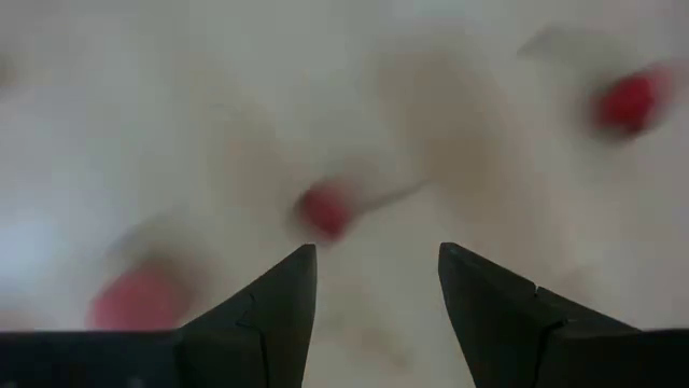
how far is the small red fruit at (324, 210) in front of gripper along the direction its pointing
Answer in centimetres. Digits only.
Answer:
2.9
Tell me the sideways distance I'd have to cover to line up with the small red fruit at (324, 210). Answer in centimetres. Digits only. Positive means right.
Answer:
-1.9
